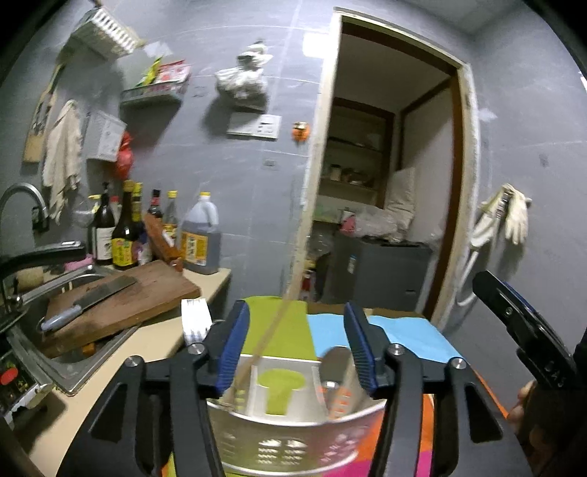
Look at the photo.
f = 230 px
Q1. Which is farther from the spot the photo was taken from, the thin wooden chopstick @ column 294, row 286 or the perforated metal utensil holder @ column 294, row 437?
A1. The thin wooden chopstick.

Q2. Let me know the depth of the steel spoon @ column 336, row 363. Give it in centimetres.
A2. Around 18.0 cm.

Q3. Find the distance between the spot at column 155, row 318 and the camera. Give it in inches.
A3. Around 14.5 in.

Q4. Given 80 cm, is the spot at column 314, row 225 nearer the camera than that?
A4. No.

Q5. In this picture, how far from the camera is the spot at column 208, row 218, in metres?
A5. Around 0.659 m.

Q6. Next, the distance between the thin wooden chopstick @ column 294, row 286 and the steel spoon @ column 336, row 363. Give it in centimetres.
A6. Around 62.0 cm.

